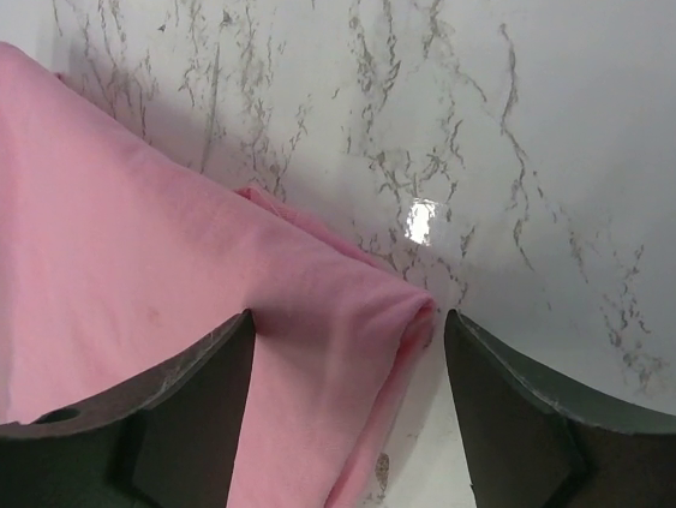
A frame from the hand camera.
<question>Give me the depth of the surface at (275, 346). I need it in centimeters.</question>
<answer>The surface at (275, 346) sits about 15.2 cm away.</answer>
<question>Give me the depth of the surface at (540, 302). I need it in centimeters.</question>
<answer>The surface at (540, 302) sits about 13.6 cm away.</answer>
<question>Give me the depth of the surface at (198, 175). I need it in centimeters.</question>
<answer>The surface at (198, 175) sits about 17.3 cm away.</answer>
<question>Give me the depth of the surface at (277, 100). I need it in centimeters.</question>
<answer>The surface at (277, 100) sits about 17.6 cm away.</answer>
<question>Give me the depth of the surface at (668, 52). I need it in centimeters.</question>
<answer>The surface at (668, 52) sits about 11.3 cm away.</answer>
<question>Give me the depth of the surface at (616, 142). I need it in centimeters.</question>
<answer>The surface at (616, 142) sits about 12.1 cm away.</answer>
